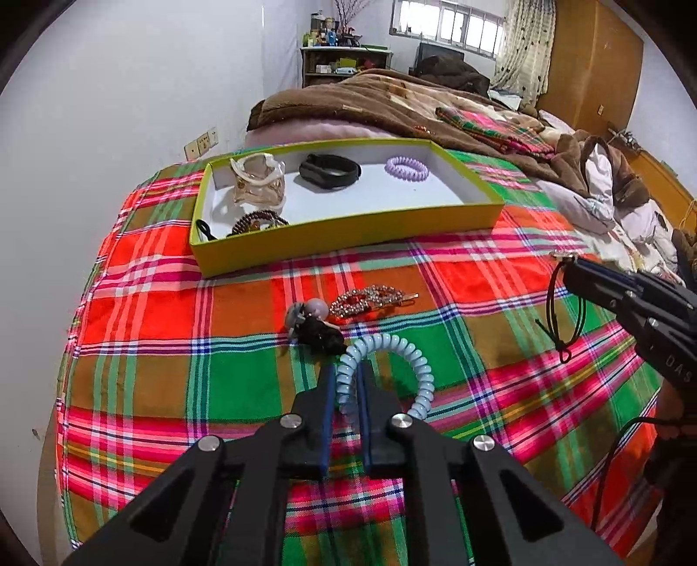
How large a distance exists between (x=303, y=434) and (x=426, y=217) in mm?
187

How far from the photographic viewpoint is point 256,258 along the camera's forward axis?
18.6 cm

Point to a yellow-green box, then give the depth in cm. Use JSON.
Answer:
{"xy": [349, 227], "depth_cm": 19.1}

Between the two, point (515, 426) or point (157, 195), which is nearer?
point (515, 426)

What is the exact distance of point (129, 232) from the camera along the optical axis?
0.21 metres

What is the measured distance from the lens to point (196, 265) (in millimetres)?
189

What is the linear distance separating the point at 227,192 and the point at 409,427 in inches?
11.10

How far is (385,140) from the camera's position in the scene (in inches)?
11.35

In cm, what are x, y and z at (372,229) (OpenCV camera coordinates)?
(2.1, -5.4, 19.9)

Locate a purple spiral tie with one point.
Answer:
(407, 168)

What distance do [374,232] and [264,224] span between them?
0.09m

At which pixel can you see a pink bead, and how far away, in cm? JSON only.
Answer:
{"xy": [316, 308], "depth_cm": 16.1}

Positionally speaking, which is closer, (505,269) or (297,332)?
(297,332)

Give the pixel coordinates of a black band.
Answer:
(330,171)

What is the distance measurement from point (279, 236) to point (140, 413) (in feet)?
0.50

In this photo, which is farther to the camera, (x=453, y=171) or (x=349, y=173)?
(x=453, y=171)

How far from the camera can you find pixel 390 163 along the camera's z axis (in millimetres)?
289

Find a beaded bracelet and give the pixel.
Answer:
(257, 221)

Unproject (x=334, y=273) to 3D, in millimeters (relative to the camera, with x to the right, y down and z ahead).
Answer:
(-7, -19, 193)

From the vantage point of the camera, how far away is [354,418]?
119 millimetres

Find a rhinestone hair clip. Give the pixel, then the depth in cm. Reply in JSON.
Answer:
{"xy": [370, 298], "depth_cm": 17.4}

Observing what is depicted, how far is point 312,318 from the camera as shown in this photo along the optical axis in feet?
0.51

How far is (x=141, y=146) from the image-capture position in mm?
634
